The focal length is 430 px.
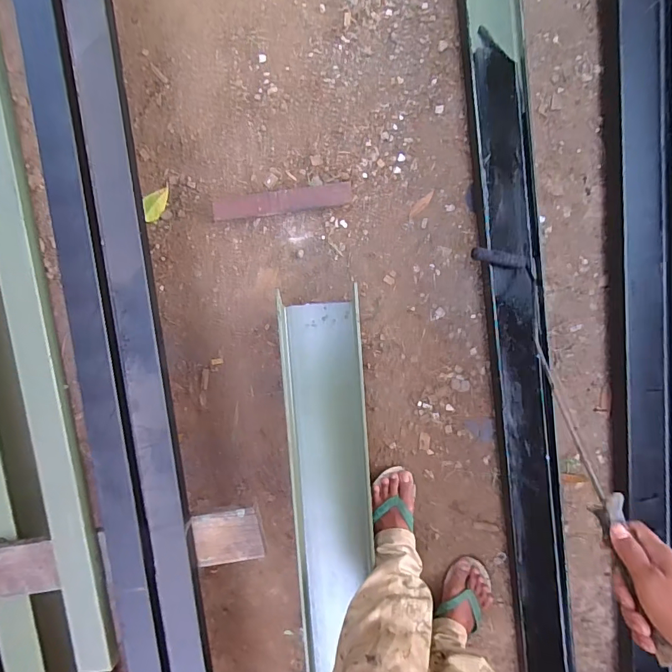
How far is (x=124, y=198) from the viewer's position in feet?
2.11

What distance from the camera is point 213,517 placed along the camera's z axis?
0.71 meters

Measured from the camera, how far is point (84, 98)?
2.150ft

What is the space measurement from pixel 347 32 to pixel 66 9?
49.0cm

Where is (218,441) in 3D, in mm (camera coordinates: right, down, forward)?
(-258, 230, 934)

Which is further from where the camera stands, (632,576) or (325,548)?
(325,548)

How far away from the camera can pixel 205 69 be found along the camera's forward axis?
878 mm

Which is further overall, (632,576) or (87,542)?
(87,542)

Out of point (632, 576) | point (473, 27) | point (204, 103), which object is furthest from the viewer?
point (204, 103)

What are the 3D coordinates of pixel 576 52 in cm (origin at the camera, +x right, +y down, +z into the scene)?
(46.9, -55.2, 83.2)

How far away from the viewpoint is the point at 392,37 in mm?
849

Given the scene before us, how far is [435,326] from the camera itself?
888mm

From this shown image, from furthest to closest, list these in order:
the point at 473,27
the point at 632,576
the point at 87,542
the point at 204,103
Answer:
the point at 204,103, the point at 473,27, the point at 87,542, the point at 632,576

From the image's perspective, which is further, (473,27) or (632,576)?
(473,27)

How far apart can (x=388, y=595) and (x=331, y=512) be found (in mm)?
206

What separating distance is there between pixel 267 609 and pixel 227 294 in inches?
27.86

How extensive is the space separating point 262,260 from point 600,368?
0.73 meters

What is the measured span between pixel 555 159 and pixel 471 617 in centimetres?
95.9

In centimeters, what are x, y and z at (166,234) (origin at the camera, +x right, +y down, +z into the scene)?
(-35.8, -21.4, 89.9)

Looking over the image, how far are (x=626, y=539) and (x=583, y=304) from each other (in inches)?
21.10

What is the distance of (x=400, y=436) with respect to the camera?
0.92 metres

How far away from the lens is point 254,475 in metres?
0.93

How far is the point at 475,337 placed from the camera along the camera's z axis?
894mm
